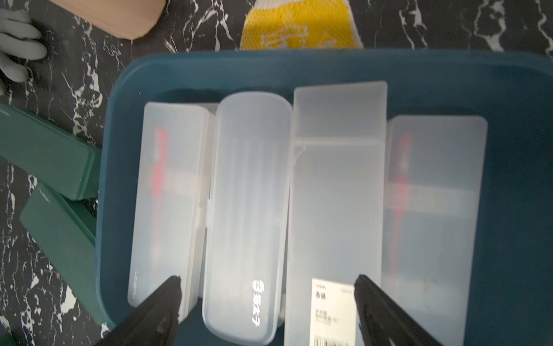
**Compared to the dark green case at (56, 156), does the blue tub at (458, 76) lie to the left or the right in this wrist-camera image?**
Right

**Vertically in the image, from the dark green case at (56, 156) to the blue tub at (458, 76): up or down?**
Up

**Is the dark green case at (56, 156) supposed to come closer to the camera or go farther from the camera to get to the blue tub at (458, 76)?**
Closer

